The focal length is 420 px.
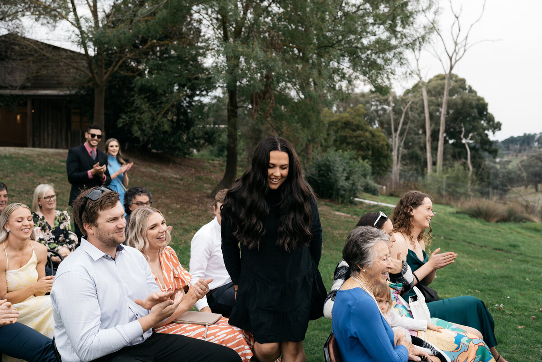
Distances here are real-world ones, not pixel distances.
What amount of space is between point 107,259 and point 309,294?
54.6 inches

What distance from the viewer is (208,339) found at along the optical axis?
3066 mm

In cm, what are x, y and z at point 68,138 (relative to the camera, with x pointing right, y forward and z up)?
(-993, 2073, 207)

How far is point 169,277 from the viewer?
343cm

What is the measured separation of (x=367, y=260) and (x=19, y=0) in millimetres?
14078

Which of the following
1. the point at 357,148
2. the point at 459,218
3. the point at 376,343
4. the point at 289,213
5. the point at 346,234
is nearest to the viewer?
the point at 376,343

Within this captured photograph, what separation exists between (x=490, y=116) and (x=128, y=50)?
36.0 m

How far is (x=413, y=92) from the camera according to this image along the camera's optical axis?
19.9 metres

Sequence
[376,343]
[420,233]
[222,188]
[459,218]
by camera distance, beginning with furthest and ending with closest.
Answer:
[459,218]
[222,188]
[420,233]
[376,343]

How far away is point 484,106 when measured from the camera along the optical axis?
40.2m

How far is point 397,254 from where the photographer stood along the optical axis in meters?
3.71

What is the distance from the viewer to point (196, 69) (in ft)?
41.5

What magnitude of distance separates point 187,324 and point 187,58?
36.8 ft

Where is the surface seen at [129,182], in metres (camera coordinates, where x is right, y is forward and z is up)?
(-4.96, 14.77, -0.06)

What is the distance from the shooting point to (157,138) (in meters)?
18.7

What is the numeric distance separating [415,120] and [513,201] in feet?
73.1

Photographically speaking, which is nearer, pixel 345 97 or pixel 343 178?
pixel 345 97

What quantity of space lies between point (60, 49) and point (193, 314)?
17.1 metres

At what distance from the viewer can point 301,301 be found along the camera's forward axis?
9.64ft

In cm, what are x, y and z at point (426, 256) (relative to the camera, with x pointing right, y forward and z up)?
(155, 421, -75)

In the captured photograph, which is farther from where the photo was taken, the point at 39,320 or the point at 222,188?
the point at 222,188

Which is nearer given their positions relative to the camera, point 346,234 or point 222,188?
point 346,234

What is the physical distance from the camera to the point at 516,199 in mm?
23219
